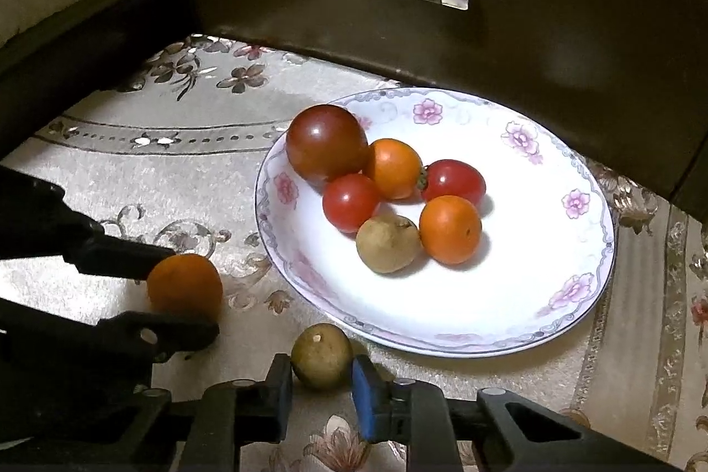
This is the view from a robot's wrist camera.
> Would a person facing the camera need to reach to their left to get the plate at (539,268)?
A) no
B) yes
B) yes
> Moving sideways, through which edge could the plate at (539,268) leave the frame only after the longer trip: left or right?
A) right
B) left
B) left
